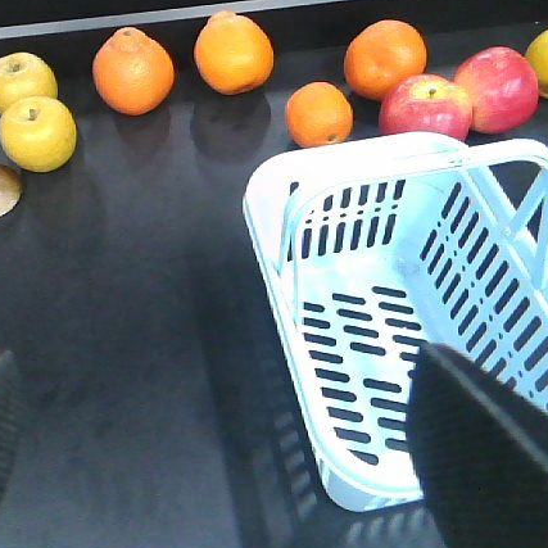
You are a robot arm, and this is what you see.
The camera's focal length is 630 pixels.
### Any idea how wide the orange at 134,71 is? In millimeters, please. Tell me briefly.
The orange at 134,71 is approximately 90 millimeters in width.

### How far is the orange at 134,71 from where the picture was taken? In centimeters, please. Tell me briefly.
In this image, the depth of the orange at 134,71 is roughly 71.4 centimeters.

